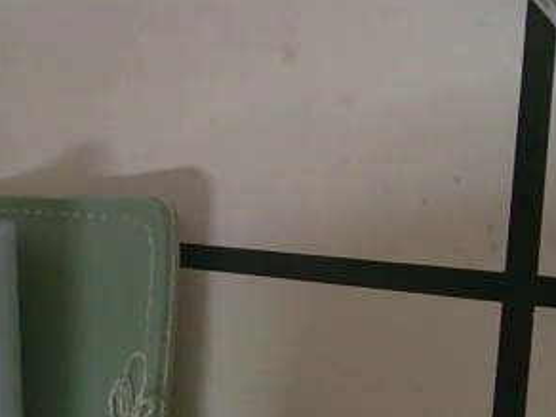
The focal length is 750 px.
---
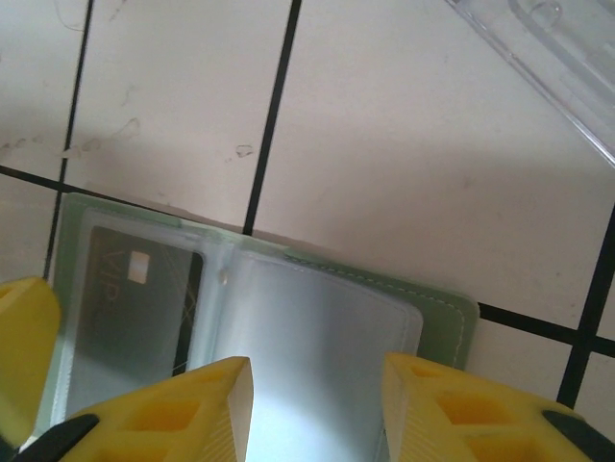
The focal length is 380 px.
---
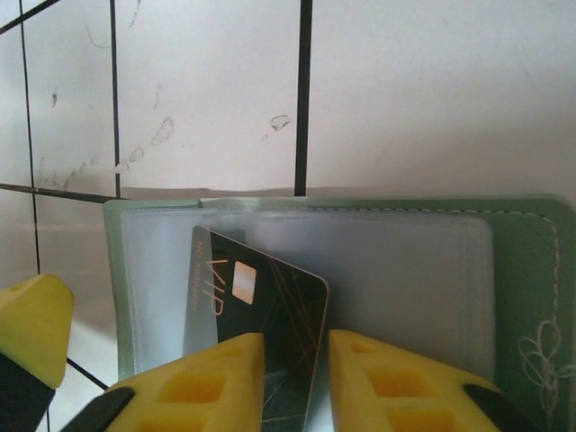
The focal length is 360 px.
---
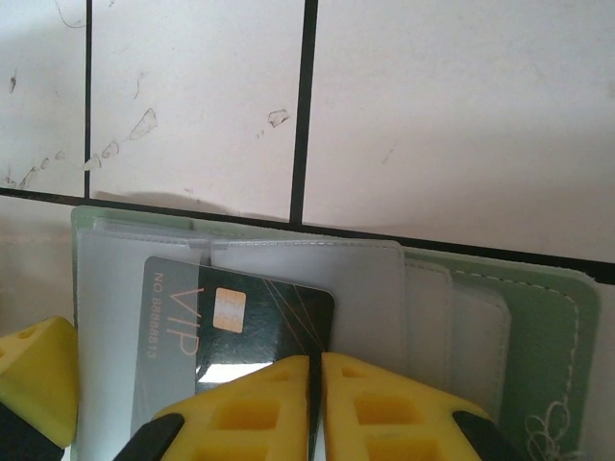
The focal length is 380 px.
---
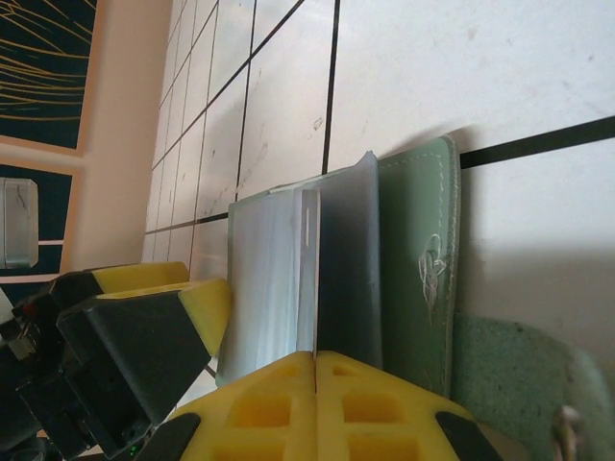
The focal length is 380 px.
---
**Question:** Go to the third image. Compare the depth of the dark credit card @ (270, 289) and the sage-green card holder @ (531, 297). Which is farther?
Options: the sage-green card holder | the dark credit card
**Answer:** the dark credit card

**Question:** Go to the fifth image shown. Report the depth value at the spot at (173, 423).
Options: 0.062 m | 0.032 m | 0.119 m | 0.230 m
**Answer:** 0.062 m

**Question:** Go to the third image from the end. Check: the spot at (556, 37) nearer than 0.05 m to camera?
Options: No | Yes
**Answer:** No

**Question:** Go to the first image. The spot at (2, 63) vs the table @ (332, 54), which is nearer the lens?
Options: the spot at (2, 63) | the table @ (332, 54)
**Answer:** the table @ (332, 54)

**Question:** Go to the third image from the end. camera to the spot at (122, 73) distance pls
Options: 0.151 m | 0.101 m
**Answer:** 0.151 m

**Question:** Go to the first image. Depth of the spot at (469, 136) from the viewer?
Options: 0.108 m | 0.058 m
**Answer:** 0.108 m

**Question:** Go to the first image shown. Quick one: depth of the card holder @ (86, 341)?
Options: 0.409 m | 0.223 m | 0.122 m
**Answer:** 0.122 m

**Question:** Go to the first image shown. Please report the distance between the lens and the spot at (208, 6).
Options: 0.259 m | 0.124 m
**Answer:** 0.124 m

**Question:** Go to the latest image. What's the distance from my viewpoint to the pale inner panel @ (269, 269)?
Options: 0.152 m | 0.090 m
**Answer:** 0.152 m

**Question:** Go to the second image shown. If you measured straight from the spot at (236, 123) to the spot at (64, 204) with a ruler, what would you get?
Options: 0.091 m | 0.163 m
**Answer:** 0.091 m

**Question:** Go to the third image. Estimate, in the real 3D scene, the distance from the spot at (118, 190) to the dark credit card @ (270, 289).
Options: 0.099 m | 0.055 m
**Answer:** 0.099 m

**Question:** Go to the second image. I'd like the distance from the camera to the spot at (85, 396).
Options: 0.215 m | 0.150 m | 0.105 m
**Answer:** 0.150 m

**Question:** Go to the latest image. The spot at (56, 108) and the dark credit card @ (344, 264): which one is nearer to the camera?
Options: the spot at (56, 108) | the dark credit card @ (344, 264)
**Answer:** the dark credit card @ (344, 264)

